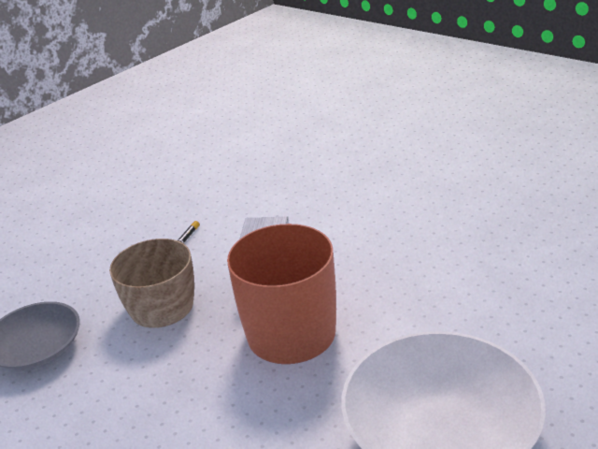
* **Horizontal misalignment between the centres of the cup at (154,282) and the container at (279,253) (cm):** 14.4
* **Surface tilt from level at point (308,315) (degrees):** 88
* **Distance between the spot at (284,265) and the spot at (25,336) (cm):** 26.8
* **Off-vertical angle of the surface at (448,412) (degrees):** 90
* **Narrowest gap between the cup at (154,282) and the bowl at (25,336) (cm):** 4.2
